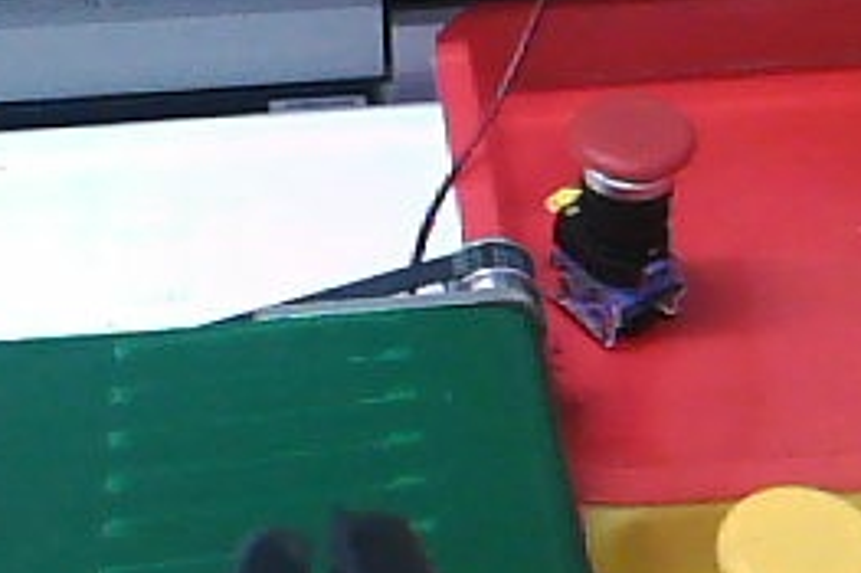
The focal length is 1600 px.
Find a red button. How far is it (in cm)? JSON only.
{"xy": [630, 135], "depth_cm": 47.9}
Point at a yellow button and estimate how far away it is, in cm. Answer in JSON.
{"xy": [803, 558], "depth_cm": 35.7}
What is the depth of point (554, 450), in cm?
39.5
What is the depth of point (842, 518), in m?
0.36
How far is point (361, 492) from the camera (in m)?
0.39
